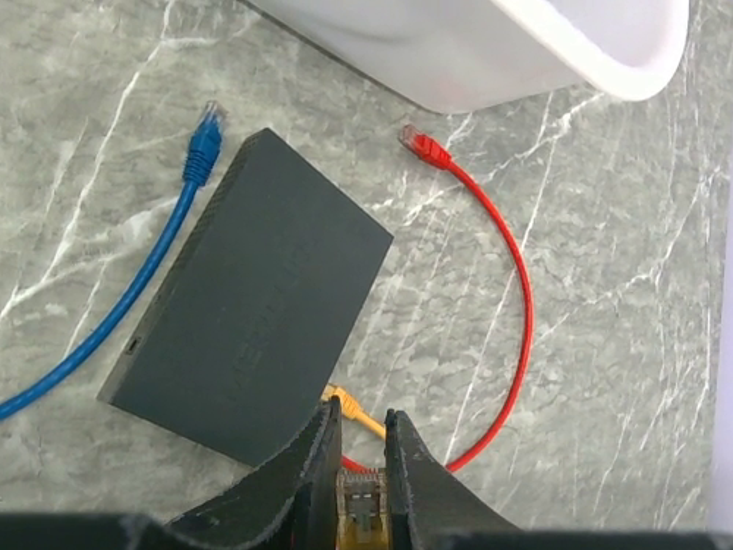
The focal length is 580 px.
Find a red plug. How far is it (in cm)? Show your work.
Position in the image: (414, 141)
Edges: (402, 130), (451, 167)
Span in pixels = sqrt((451 - 402)**2 + (167 - 130)**2) = 61 px
True span ~ 4.3 cm
Depth = focal length * true span / span in pixels = 580 * 4.3 / 61 = 40.9 cm
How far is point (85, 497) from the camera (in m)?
0.270
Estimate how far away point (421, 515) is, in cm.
8.0
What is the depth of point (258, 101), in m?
0.319
